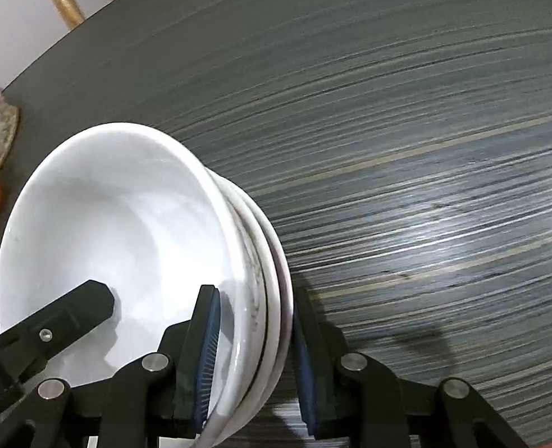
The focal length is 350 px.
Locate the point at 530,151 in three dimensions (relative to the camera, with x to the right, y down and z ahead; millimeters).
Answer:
(165, -45, 177)

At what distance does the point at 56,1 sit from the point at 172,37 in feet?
1.29

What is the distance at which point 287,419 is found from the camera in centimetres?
19.6

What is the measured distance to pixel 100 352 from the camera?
14.6cm

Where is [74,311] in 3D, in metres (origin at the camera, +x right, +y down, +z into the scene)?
(-0.089, 0.040, 0.134)

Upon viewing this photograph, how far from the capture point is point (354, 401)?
0.232ft

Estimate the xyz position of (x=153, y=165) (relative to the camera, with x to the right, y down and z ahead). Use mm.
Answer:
(-44, -21, 118)

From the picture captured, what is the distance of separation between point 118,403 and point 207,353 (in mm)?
30

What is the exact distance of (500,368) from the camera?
159mm

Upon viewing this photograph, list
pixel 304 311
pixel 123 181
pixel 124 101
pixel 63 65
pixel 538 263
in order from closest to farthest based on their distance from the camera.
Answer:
pixel 304 311, pixel 123 181, pixel 538 263, pixel 124 101, pixel 63 65

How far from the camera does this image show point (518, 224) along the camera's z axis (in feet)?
0.57

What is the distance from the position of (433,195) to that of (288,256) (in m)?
0.10

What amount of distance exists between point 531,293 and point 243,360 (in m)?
0.18

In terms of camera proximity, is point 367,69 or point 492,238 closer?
point 492,238

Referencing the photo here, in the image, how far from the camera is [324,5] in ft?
0.85

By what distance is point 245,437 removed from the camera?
0.20 meters

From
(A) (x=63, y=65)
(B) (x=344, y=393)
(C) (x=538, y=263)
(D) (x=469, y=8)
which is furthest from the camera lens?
(A) (x=63, y=65)

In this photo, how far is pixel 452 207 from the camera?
19.2 centimetres

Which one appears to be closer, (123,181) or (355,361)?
(355,361)

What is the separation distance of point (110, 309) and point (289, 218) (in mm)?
125

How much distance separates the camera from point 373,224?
0.21 meters

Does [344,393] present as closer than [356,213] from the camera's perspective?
Yes

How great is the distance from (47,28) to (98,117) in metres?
0.55
